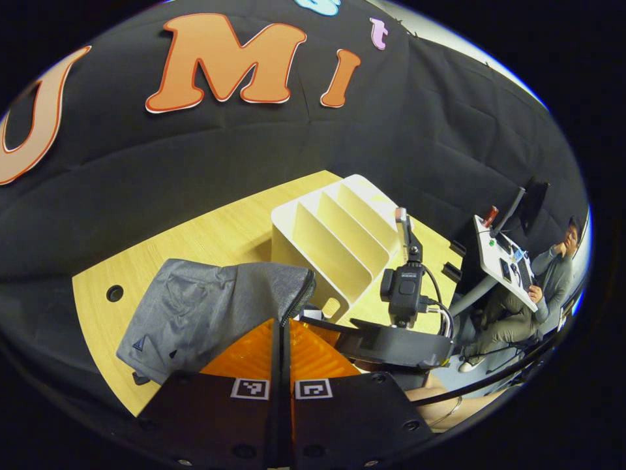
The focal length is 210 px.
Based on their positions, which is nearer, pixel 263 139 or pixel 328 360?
pixel 328 360

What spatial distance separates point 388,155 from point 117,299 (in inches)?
55.21

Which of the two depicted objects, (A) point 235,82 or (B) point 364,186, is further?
(B) point 364,186

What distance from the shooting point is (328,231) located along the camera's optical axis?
443 millimetres

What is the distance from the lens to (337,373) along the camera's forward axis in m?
0.079

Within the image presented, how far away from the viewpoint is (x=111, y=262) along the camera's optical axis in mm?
376

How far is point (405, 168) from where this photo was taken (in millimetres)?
1186

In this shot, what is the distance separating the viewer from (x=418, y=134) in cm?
95.2

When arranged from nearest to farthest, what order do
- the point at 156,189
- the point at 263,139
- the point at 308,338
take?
the point at 308,338 < the point at 156,189 < the point at 263,139

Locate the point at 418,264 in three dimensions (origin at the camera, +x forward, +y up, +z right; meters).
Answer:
(0.232, -0.040, 0.132)

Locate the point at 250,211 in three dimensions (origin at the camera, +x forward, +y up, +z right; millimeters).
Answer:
(653, 87, -203)

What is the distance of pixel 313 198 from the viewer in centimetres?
49.8

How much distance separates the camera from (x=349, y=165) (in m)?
1.132

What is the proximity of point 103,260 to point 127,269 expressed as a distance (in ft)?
0.334

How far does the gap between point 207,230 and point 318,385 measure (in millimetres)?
589

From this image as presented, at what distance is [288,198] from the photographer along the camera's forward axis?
75.2 centimetres

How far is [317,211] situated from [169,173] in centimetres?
39.7

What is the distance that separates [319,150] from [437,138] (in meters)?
0.780

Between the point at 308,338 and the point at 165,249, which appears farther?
the point at 165,249

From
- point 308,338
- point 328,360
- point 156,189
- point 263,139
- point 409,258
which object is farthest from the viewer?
point 263,139

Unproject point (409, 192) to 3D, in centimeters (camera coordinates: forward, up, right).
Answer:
(132.0, 32.6, 67.8)

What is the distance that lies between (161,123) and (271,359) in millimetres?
474

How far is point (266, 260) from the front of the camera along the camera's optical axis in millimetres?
534
